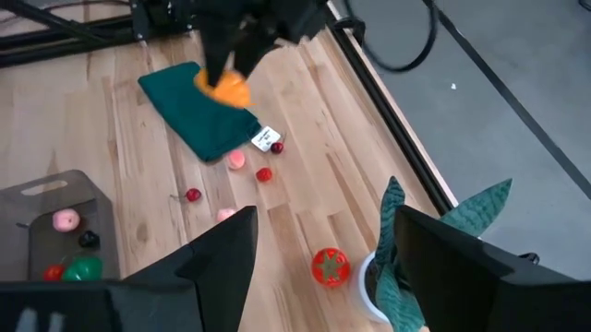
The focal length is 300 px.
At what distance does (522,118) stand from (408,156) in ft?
5.688

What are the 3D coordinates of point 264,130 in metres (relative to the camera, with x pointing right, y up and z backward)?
(-0.069, 0.068, -0.567)

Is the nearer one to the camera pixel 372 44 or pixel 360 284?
pixel 360 284

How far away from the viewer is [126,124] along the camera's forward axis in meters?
0.568

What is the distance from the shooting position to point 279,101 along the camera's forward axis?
0.611 meters

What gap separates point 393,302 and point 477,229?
0.115m

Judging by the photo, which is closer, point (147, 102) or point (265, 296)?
point (265, 296)

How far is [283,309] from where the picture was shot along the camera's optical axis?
0.433 meters

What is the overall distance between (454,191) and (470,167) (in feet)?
0.636

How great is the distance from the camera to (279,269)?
1.504 ft

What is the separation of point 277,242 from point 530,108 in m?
2.088

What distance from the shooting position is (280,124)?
23.00 inches

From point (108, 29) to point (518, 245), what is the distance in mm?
1826

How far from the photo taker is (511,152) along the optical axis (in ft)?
5.588

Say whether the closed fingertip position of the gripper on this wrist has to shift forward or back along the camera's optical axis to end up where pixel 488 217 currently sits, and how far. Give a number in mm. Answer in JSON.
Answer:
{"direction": "forward", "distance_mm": 185}

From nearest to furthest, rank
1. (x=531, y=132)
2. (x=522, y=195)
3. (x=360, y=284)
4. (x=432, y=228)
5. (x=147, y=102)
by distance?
1. (x=432, y=228)
2. (x=360, y=284)
3. (x=147, y=102)
4. (x=522, y=195)
5. (x=531, y=132)

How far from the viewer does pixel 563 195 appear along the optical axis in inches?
62.73

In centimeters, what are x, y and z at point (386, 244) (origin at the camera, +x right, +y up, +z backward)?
(9.6, -8.8, -33.6)

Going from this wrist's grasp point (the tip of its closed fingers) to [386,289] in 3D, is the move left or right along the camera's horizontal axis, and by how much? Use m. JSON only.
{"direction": "right", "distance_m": 0.074}

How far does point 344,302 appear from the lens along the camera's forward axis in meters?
0.442

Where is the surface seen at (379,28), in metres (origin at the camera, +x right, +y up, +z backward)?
(0.559, 0.996, -2.143)

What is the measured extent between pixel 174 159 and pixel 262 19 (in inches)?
12.67

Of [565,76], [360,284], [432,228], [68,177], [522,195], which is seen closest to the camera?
[432,228]

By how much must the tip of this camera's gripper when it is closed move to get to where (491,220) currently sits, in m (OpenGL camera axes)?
(0.178, -0.036, -0.185)

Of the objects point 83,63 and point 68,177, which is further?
point 83,63

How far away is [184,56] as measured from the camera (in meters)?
0.657

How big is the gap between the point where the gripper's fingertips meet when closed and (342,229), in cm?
39.8
